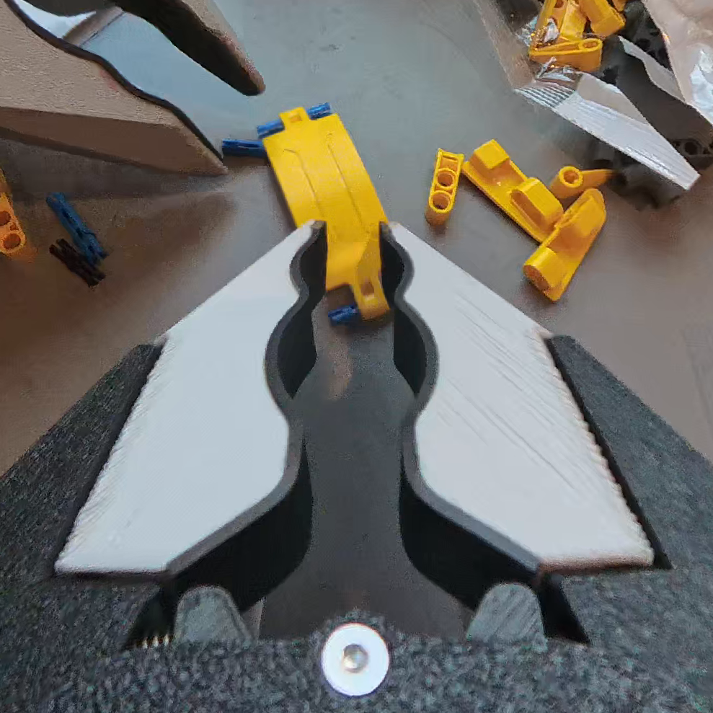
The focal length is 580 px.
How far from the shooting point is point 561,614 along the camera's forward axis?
2.55 inches

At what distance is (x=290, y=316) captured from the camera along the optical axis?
10.1 cm

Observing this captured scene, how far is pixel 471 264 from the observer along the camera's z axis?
0.564ft

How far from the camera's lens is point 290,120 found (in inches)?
6.66

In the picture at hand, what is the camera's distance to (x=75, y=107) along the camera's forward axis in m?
0.124

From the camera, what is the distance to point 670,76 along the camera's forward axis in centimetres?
17.1

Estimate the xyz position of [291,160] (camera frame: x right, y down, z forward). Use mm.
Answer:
(-19, -59, 165)

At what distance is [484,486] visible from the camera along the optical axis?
0.074m

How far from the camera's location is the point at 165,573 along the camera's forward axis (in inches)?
2.59

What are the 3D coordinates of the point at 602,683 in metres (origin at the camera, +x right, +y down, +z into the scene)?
(0.021, 0.028, 0.054)

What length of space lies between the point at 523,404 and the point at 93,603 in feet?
0.192

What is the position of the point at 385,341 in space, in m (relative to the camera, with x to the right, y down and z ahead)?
(0.008, -0.006, 0.165)

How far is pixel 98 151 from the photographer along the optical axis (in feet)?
0.443
